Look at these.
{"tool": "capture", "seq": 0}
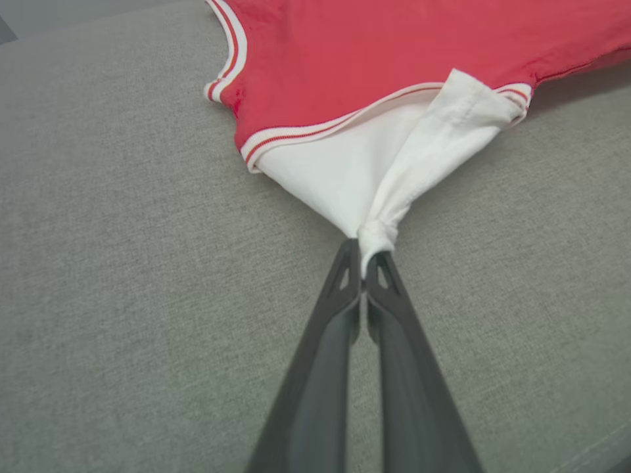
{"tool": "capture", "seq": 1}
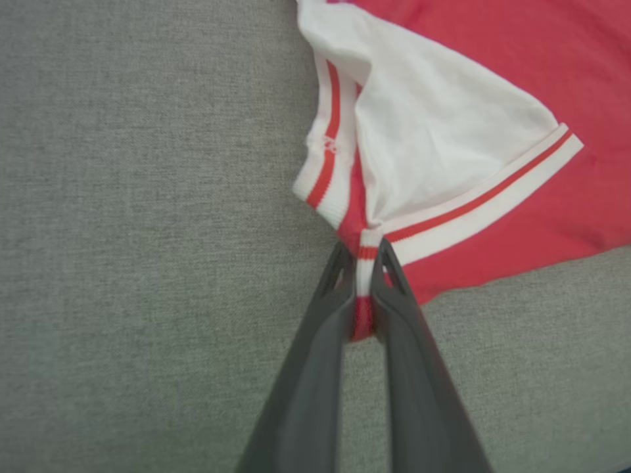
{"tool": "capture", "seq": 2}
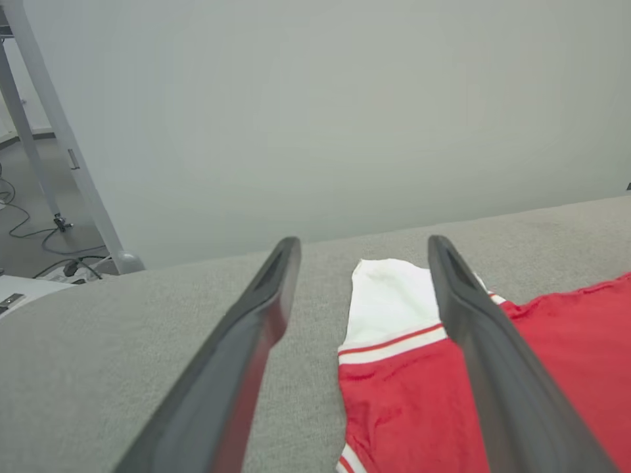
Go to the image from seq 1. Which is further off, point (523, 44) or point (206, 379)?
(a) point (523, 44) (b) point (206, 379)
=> a
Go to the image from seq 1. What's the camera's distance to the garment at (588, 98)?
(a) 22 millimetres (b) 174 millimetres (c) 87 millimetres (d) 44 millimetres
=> b
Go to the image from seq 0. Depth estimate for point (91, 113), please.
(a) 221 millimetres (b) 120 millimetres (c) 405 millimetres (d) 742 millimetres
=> a
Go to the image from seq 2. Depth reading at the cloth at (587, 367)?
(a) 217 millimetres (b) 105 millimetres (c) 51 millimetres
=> a
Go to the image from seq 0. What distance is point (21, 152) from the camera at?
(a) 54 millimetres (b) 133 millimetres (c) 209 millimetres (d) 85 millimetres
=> c
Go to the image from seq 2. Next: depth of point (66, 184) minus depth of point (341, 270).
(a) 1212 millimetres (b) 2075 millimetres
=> a
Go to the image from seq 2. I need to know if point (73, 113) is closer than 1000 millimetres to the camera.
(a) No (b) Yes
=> b
